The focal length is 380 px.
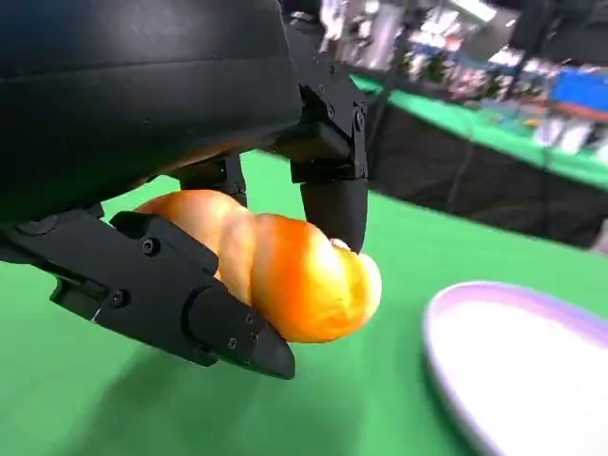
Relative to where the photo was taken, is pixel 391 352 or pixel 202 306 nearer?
pixel 202 306

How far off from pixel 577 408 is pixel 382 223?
0.261m

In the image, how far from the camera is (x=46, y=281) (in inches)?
9.11

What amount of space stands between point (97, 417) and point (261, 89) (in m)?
0.162

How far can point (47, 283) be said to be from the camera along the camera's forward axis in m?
0.230

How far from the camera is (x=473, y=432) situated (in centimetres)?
17.3

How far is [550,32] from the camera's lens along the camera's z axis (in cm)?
199.8

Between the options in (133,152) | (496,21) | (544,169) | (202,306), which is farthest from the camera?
(496,21)

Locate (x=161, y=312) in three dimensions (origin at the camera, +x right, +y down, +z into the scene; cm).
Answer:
(-3.4, 1.9, 8.5)

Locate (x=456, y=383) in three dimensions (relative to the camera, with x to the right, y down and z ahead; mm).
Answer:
(88, 93, 223)

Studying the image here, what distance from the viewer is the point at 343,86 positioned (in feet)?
0.439

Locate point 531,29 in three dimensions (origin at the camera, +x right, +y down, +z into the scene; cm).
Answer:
(123.9, -111.6, 205.9)

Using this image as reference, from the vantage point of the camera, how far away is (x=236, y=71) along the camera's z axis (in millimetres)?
73

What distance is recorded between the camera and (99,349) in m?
0.194

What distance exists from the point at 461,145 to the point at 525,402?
0.823 metres

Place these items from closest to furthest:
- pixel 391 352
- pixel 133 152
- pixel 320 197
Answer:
pixel 133 152
pixel 320 197
pixel 391 352

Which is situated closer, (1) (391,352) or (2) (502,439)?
(2) (502,439)

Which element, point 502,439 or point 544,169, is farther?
point 544,169

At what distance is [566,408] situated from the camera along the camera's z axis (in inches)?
8.88

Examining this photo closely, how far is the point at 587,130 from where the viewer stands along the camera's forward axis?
0.871 metres

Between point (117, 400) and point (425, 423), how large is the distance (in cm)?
15.5

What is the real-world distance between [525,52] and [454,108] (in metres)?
1.406

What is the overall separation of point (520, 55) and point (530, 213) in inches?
65.71
